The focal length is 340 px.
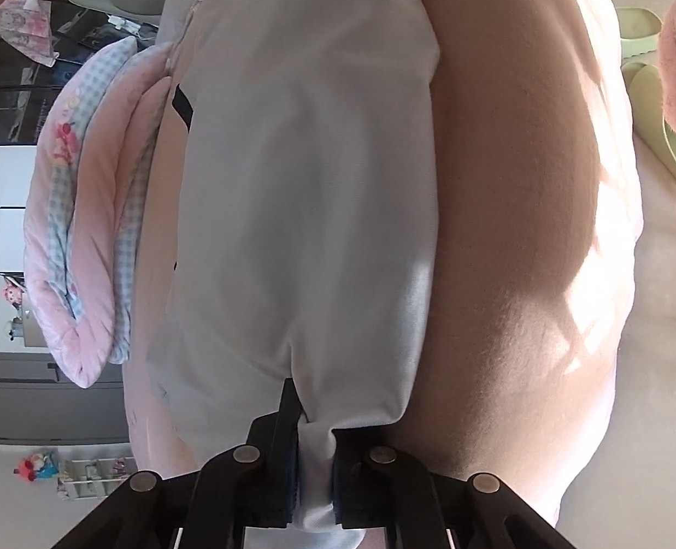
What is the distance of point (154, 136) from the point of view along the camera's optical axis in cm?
72.6

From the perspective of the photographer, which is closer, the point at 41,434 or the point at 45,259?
the point at 45,259

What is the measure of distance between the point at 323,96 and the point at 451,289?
7.0cm

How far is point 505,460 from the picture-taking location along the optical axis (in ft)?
0.265

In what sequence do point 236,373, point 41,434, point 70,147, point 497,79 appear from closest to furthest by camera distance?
point 497,79
point 236,373
point 70,147
point 41,434

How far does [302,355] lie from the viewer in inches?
3.94

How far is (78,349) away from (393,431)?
0.921m

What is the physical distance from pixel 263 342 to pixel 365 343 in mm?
45

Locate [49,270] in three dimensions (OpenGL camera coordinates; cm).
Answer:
(-73.2, 2.8, -63.6)

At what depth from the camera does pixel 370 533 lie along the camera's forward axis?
9.5 centimetres

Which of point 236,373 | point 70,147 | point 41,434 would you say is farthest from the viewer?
point 41,434

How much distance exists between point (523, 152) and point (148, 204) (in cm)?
79.6

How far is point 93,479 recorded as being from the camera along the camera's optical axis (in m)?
1.668

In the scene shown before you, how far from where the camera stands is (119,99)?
60.7 centimetres

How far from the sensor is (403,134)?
0.085 meters

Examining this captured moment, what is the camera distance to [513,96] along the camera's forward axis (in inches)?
2.83

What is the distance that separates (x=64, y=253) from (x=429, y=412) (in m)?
0.944

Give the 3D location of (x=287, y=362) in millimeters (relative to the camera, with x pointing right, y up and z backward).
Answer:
(-17, -29, -108)

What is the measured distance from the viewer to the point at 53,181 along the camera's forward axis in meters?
0.601

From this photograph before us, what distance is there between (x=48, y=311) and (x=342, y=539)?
0.931 meters

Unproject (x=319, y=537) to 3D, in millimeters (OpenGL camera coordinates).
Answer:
(-5, -86, -87)
